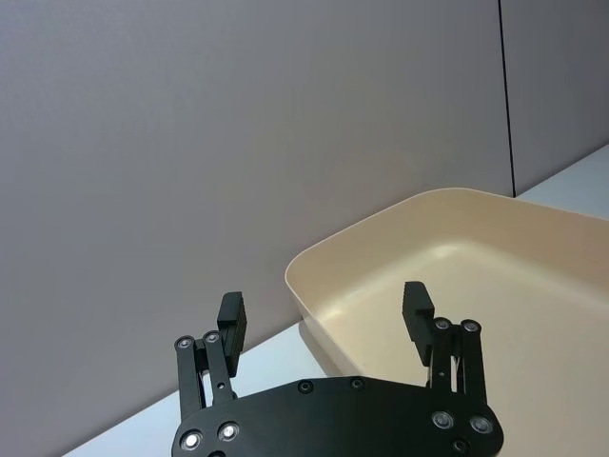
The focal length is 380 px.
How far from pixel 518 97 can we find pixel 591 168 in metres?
0.20

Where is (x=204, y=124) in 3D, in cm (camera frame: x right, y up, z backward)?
(-9.1, 8.8, -33.5)

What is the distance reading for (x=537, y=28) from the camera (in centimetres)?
49.2

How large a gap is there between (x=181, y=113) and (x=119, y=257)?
13.8cm

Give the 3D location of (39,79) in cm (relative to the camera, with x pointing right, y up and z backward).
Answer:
(-19.7, 10.6, -27.4)

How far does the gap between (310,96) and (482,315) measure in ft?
0.90

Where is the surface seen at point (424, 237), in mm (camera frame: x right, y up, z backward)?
(149, -18, -472)

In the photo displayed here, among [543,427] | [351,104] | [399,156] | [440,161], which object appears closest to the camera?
[543,427]

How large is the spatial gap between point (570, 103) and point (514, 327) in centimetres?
41.4

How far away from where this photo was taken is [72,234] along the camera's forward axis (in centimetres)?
30.9

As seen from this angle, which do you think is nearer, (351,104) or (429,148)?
(351,104)

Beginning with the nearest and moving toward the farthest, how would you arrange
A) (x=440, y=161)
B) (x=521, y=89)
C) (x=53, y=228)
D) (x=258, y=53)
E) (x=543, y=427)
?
(x=543, y=427), (x=53, y=228), (x=258, y=53), (x=440, y=161), (x=521, y=89)

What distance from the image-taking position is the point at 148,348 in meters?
0.36

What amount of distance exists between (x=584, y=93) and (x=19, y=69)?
713mm

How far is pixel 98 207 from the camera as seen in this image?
1.027ft

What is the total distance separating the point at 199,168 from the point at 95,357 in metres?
0.20

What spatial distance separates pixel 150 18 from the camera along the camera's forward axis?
29.6 centimetres

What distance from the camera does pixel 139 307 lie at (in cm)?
35.0

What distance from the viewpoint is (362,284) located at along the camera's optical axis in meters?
0.45

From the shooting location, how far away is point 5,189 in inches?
11.07

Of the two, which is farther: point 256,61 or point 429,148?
point 429,148

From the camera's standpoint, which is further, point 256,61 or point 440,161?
point 440,161

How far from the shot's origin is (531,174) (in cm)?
56.6
